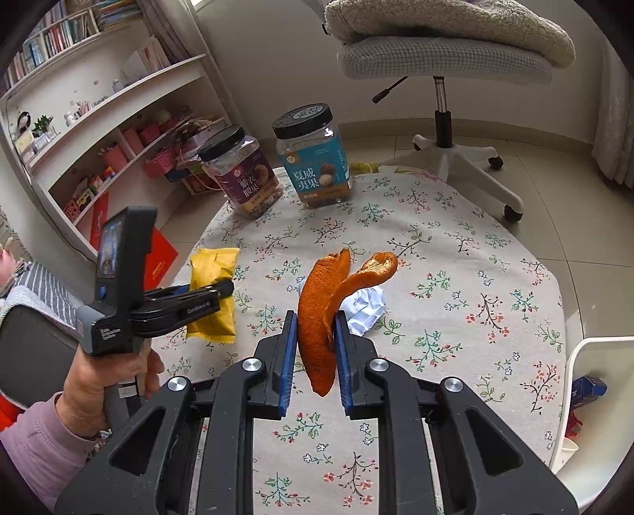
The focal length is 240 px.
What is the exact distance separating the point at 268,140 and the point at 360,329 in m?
1.35

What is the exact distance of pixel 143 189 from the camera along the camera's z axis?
1.11 metres

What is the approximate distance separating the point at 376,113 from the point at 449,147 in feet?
1.94

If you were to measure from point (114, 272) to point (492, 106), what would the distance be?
1383mm

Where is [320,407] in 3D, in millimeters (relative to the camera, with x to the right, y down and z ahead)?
(3, 153, 218)

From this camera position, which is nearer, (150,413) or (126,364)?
(150,413)

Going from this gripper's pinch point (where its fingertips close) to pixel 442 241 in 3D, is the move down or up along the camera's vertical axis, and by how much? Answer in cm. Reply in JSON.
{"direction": "up", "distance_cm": 5.9}

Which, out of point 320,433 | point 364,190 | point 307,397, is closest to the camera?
point 320,433

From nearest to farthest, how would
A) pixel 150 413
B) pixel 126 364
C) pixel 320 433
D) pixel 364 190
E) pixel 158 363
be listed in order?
pixel 150 413 → pixel 126 364 → pixel 158 363 → pixel 320 433 → pixel 364 190

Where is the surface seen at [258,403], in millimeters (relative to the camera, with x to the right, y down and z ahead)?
(-18, 45, 65)

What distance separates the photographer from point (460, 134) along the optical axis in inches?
37.37

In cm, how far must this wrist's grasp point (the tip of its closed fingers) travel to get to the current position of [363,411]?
6.7

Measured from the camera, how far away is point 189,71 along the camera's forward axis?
0.82 m

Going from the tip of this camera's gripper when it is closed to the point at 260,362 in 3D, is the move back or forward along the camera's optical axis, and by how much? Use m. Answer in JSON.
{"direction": "back", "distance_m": 0.051}

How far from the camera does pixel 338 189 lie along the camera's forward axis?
0.39 m

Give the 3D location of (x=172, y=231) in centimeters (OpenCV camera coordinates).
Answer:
(-78.6, -14.7, 116.4)

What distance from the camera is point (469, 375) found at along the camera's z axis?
0.19m

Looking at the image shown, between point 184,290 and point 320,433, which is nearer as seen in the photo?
point 320,433

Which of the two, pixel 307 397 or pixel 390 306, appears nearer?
pixel 307 397

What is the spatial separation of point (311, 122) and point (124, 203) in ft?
4.14

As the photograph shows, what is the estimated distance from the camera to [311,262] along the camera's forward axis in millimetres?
349

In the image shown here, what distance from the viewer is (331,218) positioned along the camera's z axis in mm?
389

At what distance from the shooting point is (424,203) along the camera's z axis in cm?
35.3

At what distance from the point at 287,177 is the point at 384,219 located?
266 millimetres

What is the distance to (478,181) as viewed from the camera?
1.908 feet

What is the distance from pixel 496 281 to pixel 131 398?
40.1 centimetres

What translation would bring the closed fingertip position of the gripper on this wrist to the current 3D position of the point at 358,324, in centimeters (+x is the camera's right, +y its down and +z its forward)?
(4.3, 3.3, 12.3)
